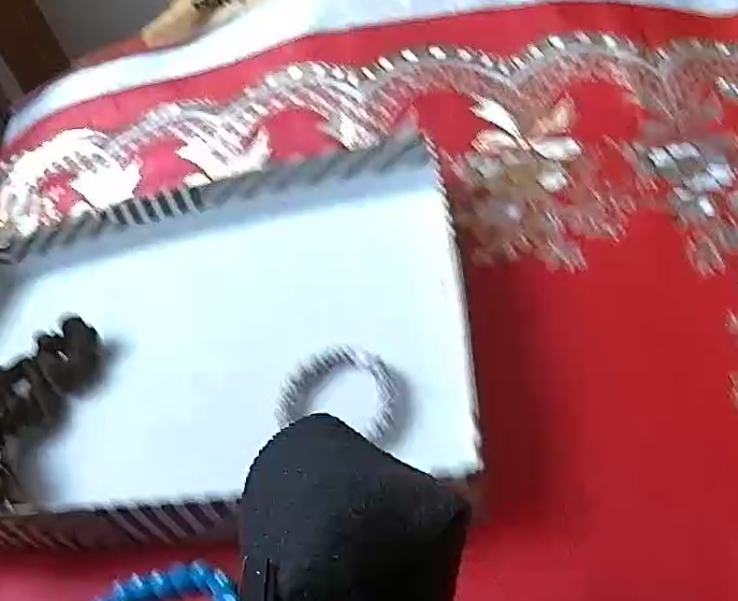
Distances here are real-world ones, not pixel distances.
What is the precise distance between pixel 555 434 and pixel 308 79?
33.4cm

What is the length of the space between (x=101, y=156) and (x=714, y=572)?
0.517m

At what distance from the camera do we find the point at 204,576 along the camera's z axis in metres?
0.235

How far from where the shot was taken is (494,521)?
0.776 ft

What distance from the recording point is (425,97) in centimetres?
45.4

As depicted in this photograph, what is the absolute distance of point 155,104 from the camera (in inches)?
20.72

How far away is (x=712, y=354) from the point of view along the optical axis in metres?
0.270

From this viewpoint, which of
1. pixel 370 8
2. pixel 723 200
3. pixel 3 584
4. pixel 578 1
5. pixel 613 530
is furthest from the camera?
pixel 370 8

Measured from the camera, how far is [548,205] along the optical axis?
0.367m

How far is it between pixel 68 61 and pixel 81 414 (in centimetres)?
77.2

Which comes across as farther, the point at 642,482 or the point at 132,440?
the point at 132,440

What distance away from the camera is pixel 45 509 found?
0.236 meters

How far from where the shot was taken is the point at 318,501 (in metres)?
0.112

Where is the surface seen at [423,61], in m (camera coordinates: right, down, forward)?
(0.043, -0.176, 0.465)

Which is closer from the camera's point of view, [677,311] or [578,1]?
[677,311]

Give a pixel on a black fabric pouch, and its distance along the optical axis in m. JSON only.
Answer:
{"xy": [352, 499], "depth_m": 0.110}

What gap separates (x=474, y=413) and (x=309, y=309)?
0.135 metres

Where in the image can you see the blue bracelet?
(159,596)

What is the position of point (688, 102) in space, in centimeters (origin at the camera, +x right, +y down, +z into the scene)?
(22.0, -14.2, 40.7)
